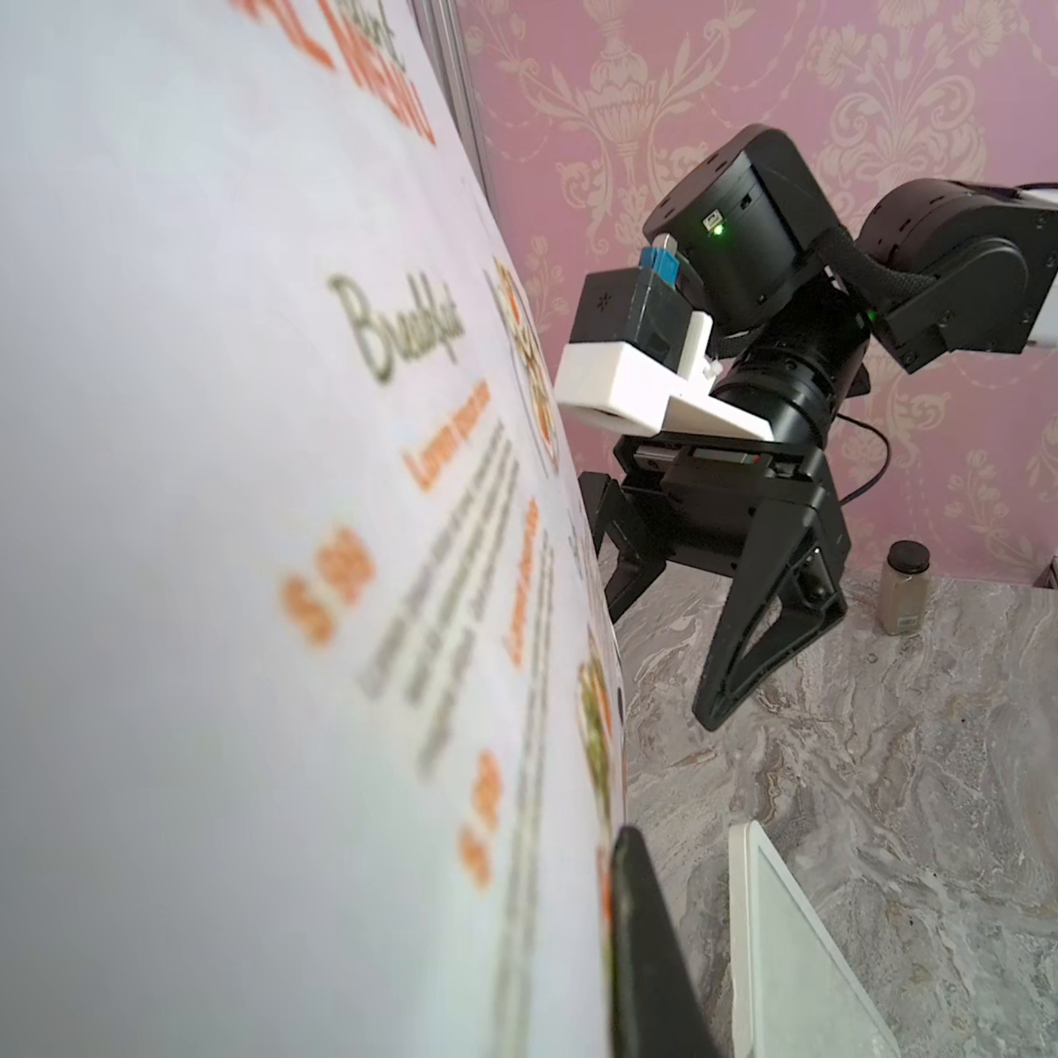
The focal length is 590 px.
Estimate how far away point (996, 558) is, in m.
0.817
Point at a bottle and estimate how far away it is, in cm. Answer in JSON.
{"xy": [903, 592], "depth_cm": 68.8}
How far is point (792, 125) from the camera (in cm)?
61.7
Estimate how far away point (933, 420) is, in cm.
74.0
